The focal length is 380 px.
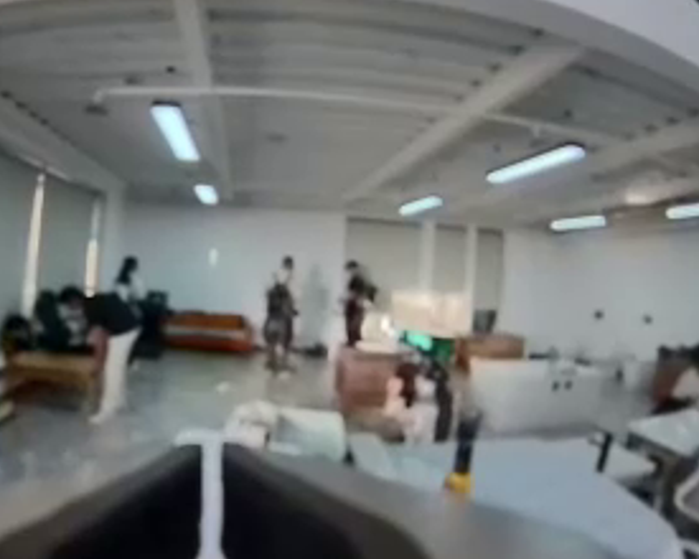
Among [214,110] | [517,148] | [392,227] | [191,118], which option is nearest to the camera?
[214,110]

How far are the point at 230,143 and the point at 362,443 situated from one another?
3.818 meters

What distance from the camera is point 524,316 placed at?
19.796 feet

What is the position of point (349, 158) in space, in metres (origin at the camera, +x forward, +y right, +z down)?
(4.616, 0.042, -1.455)

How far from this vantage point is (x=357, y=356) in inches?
162.22

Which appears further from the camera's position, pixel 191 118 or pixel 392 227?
pixel 392 227

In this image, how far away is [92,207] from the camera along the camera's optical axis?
13.760 ft

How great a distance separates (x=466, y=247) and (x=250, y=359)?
3.499m

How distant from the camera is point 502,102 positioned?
2.528m

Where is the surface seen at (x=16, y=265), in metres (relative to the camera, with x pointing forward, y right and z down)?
(3.003, -3.467, -0.112)

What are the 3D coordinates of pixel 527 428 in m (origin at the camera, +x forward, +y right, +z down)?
(4.220, 2.009, 1.598)

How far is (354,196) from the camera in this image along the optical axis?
16.393ft

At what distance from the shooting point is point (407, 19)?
192.3 cm

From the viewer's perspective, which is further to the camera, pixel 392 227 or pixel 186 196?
pixel 392 227

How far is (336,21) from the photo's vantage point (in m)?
1.925

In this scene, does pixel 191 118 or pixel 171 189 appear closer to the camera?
pixel 191 118

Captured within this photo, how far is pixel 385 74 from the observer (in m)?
2.589

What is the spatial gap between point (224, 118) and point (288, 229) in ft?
6.568

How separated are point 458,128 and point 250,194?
9.355 feet

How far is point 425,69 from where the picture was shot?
8.231 feet

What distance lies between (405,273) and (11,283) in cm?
495.6

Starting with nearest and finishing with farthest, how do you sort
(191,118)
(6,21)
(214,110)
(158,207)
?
(6,21), (214,110), (191,118), (158,207)

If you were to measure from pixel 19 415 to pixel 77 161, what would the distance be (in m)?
3.082
